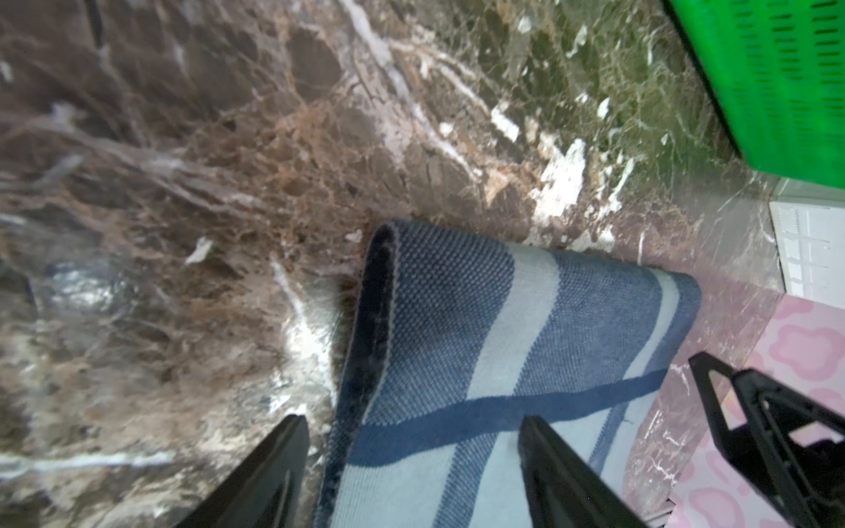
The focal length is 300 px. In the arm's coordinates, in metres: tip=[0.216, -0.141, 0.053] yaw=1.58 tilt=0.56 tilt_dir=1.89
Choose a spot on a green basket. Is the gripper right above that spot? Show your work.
Green basket: at (761, 35)
Going straight down, the gripper lands at: (384, 386)
Error right in the image ≈ 0.198 m
Error up in the image ≈ 0.132 m
Image right, in the arm's axes = (cos(yaw), sin(yaw)) = (cos(1.58), sin(1.58)) = (-0.009, 1.000)
Image up, in the arm's axes = (-sin(yaw), cos(yaw)) = (-1.000, -0.009)
Move = error right × image right + error up × image up = 0.198 × (-0.009, 1.000) + 0.132 × (-1.000, -0.009) = (-0.134, 0.197) m
New position = tip + move = (0.216, -0.141) + (-0.134, 0.197) = (0.082, 0.056) m
Length of the move = √((-0.134)² + 0.197²) = 0.238 m
Lined up (within 0.02 m)? 0.238 ≥ 0.02, so no
